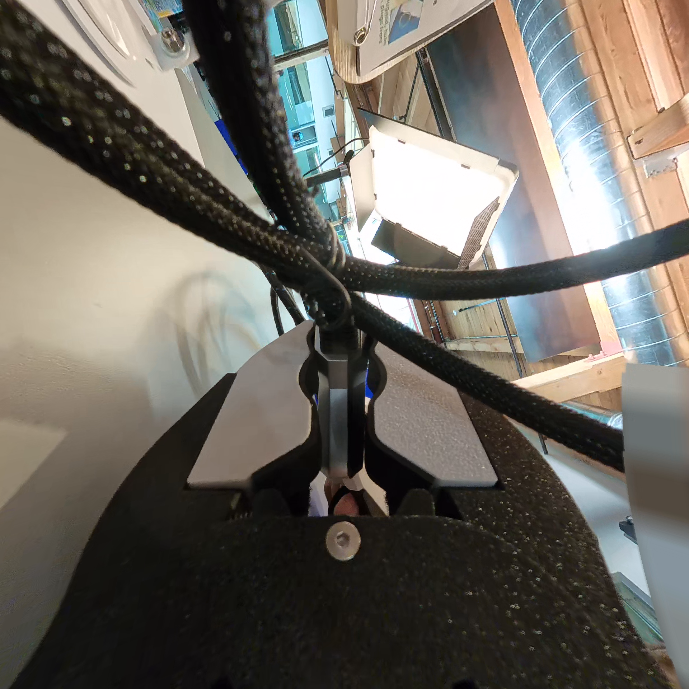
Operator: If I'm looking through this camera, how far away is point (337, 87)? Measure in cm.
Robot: 496.8cm
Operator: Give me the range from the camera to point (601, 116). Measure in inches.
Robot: 56.1in
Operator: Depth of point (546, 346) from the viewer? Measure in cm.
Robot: 203.4cm
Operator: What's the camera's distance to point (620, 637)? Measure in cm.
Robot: 4.3cm
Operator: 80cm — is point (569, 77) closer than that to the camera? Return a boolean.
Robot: false
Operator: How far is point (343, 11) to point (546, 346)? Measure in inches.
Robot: 91.3in
